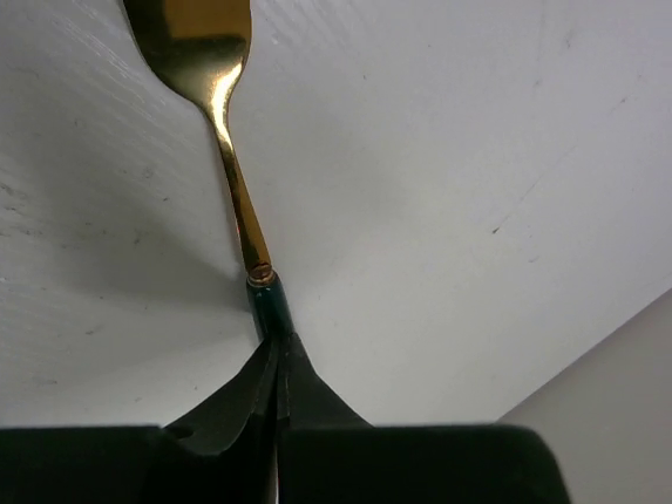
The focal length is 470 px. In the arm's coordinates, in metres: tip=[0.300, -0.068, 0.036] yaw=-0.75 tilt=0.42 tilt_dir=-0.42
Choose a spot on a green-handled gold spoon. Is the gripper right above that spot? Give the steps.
Green-handled gold spoon: at (194, 41)
Spot straight below the gripper: (268, 318)
Offset right in the picture ≈ -0.012 m
Offset up in the picture ≈ 0.089 m
Picture right, in the arm's axes = (cos(yaw), sin(yaw)) = (cos(-0.75), sin(-0.75)) = (0.732, -0.682)
Picture up, in the arm's axes = (-sin(yaw), cos(yaw)) = (0.682, 0.732)
Move = offset right * picture right + offset up * picture up = -0.012 * (0.732, -0.682) + 0.089 * (0.682, 0.732) = (0.052, 0.073) m
New position = tip + move = (0.300, -0.068) + (0.052, 0.073) = (0.352, 0.005) m
Distance to move = sqrt(0.052^2 + 0.073^2) = 0.090 m
Lined up (within 0.02 m)? 0.090 >= 0.02, so no
